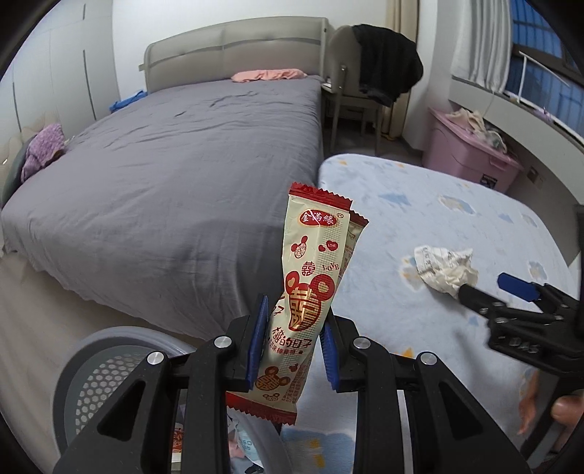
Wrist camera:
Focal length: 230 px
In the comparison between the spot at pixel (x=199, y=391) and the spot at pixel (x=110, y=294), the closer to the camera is the spot at pixel (x=199, y=391).
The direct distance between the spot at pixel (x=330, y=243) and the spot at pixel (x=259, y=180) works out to 8.5 in.
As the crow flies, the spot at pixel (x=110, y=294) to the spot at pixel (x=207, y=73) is 84.4 in.
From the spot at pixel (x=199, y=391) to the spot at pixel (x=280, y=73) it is 75.0 in.
